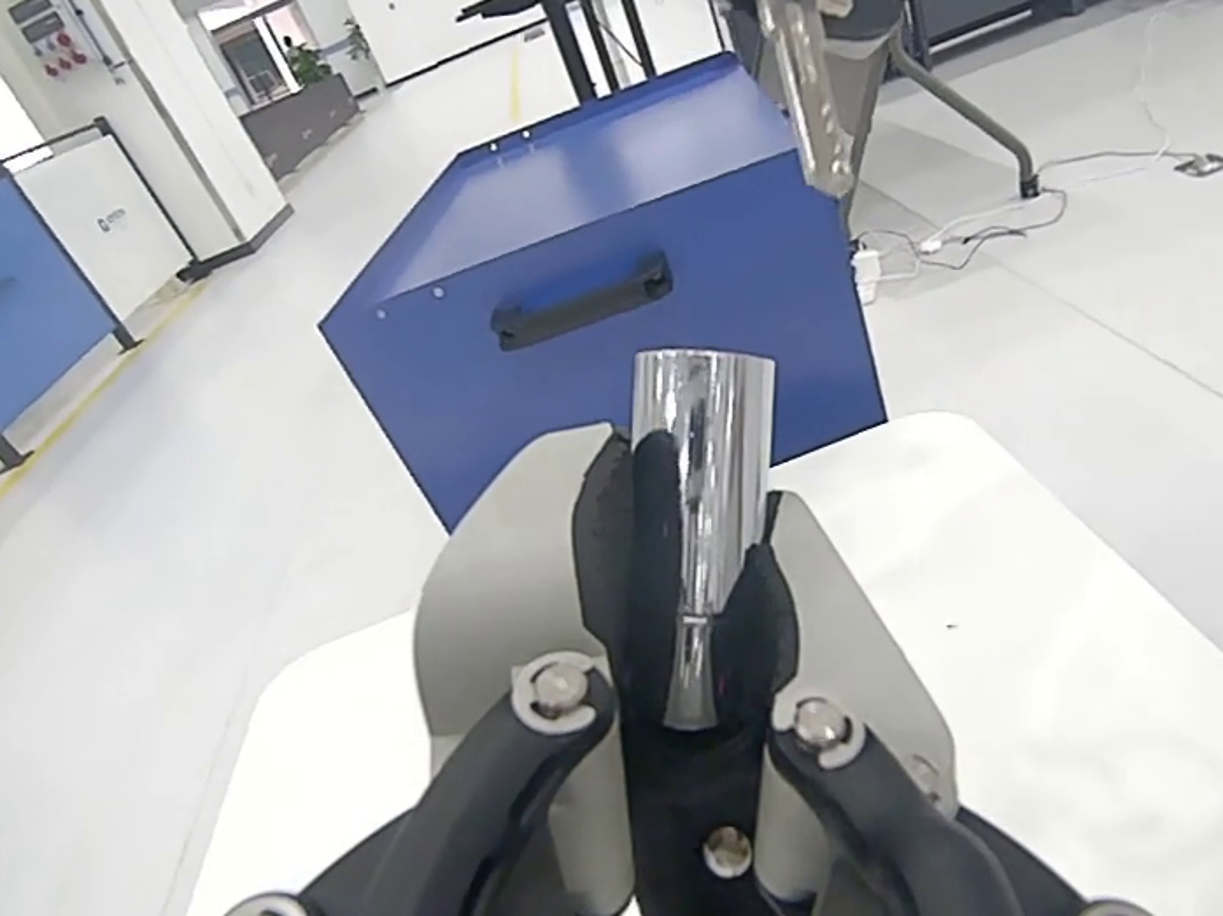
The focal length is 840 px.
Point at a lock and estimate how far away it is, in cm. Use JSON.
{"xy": [701, 533], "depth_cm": 11.3}
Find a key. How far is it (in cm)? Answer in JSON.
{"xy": [806, 84], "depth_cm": 12.1}
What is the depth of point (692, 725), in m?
0.11
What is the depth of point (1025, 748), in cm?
40.5
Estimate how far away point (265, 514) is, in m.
2.41
